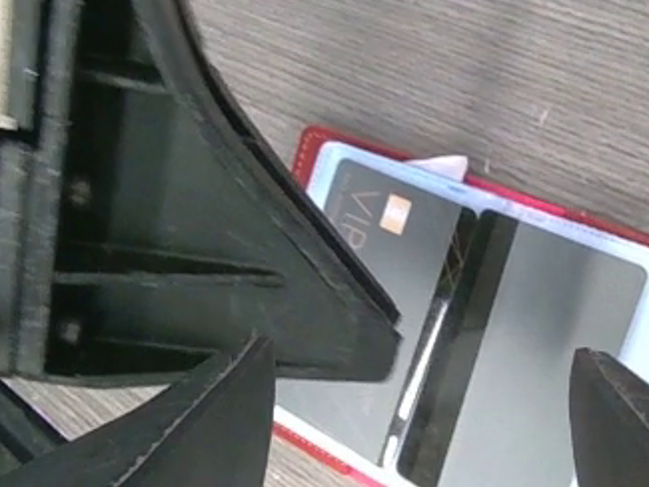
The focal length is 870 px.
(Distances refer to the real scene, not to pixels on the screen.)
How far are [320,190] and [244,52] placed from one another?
0.233ft

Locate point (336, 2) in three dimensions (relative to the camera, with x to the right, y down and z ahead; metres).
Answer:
(0.005, -0.082, 0.299)

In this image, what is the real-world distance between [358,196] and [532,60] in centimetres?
6.8

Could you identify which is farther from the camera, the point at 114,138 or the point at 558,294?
the point at 558,294

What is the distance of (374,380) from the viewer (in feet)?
0.67

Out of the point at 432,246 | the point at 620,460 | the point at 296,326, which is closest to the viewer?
the point at 620,460

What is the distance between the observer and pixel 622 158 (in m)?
0.23

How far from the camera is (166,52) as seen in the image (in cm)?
16.1

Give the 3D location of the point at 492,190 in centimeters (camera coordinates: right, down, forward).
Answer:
(5.0, -1.6, 25.2)

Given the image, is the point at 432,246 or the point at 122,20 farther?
the point at 432,246

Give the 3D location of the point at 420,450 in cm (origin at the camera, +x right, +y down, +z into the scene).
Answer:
(2.9, 6.2, 25.7)

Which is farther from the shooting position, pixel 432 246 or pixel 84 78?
pixel 432 246

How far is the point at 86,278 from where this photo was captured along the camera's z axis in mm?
174

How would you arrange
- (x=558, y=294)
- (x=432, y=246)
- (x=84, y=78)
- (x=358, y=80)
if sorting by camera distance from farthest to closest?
(x=358, y=80)
(x=432, y=246)
(x=558, y=294)
(x=84, y=78)

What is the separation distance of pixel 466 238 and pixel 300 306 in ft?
0.25

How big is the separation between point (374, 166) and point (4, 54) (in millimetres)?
137

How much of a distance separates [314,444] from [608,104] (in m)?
0.14

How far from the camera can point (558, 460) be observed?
9.03 inches

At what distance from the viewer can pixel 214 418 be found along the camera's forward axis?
111 mm

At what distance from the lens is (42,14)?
15.4cm

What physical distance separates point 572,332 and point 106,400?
20.7cm

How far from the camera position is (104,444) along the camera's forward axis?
0.10 meters

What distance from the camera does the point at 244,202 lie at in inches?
7.18
